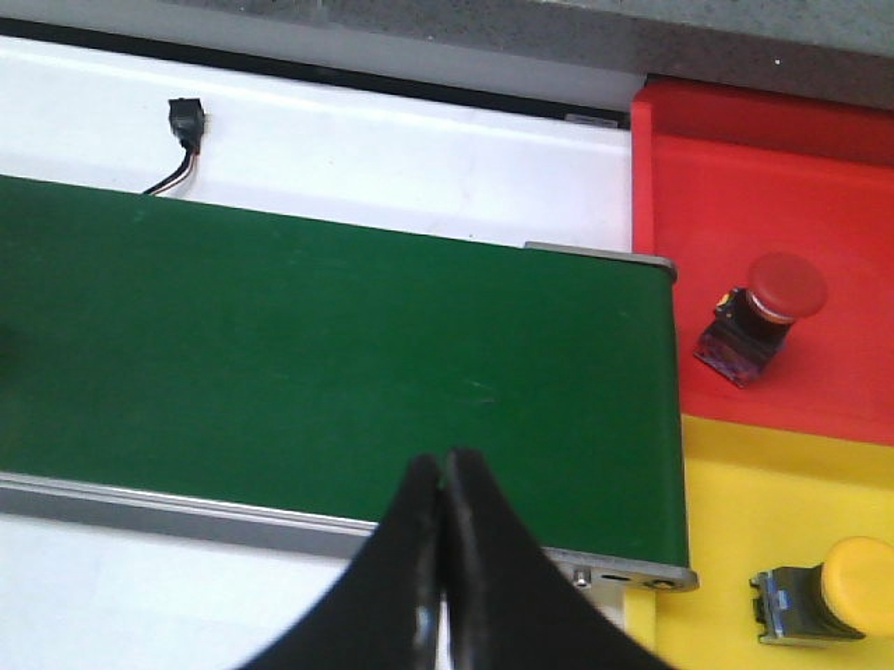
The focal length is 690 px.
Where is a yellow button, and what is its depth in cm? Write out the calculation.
Position in the image: (858, 568)
Edge pixels: (857, 538), (857, 630)
Size in pixels = 630 - 538 = 92 px
Actual size ≈ 3.4 cm
Depth = focal length * actual size / size in pixels = 690 * 3.4 / 92 = 25.5 cm
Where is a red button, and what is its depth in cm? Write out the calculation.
Position in the image: (787, 285)
Edge pixels: (759, 256), (815, 312)
Size in pixels = sqrt((815 - 759)^2 + (312 - 256)^2) = 79 px
Actual size ≈ 3.7 cm
Depth = focal length * actual size / size in pixels = 690 * 3.7 / 79 = 32.3 cm
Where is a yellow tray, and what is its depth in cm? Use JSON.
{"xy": [774, 494], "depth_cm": 35.8}
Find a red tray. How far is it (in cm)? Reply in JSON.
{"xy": [746, 175], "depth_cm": 48.2}
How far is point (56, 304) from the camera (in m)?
0.313
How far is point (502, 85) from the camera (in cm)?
49.5
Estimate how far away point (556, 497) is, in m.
0.283
